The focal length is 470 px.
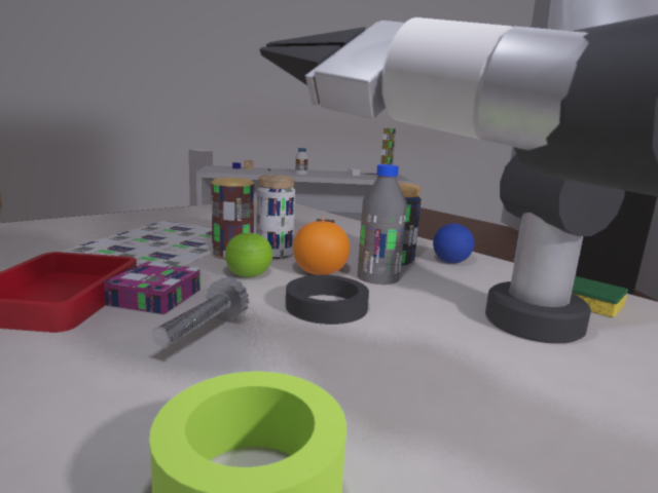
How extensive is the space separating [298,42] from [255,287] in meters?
0.349

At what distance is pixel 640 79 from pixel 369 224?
0.460 metres

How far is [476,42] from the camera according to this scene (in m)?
0.262

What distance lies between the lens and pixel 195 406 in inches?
11.46

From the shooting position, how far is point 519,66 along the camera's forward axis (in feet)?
0.809

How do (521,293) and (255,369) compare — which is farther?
(521,293)

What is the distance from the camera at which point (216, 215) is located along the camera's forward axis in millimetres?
723

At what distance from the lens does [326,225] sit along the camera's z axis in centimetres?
66.9

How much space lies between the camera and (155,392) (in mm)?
384

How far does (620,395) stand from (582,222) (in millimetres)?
171

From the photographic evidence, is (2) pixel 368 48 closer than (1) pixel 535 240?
Yes

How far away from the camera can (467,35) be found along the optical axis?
0.267 meters

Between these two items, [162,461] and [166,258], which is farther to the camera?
[166,258]

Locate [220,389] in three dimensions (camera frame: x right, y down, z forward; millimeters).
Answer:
(-72, 95, 310)

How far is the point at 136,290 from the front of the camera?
0.529 metres

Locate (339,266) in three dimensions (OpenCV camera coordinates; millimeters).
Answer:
(16, 29, 673)

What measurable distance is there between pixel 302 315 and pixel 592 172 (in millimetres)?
358
